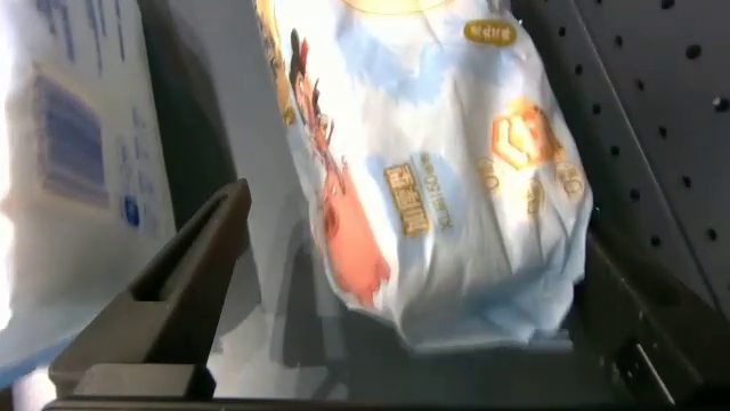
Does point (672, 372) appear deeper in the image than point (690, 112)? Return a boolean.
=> false
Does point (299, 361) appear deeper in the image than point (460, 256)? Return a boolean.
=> true
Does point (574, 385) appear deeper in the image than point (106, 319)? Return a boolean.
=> true
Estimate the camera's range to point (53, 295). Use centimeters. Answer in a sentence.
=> In this image, the depth of point (53, 295) is roughly 8.3 centimeters.
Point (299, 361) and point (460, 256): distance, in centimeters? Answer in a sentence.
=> The actual distance between point (299, 361) and point (460, 256) is close to 11.4 centimeters.
